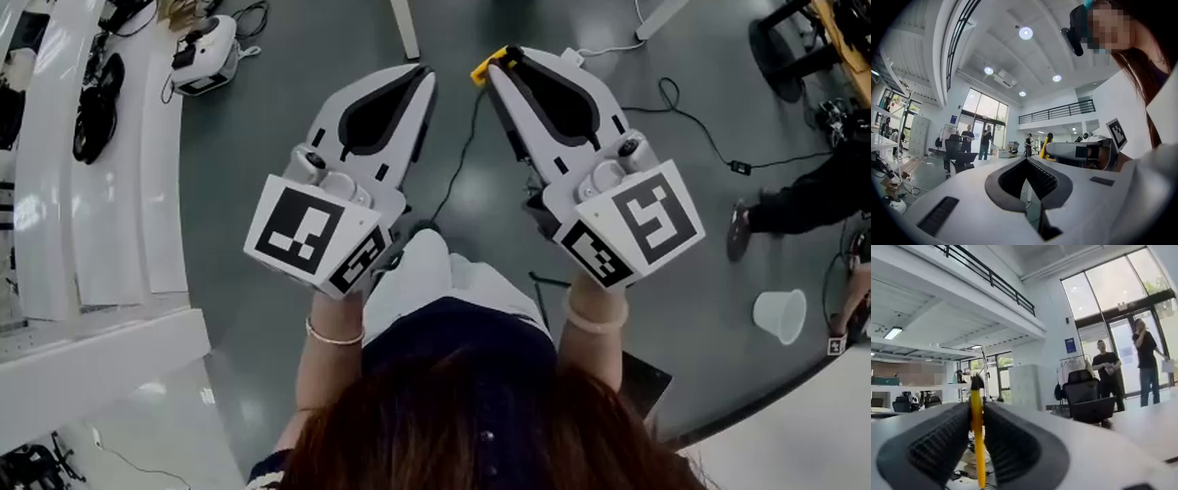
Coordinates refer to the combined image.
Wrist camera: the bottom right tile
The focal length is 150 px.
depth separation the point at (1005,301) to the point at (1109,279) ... 171 centimetres.
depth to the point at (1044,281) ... 522 centimetres.
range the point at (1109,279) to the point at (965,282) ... 510 centimetres.
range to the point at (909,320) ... 226 centimetres.
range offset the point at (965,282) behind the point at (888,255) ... 111 centimetres.
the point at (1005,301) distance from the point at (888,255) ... 231 centimetres.
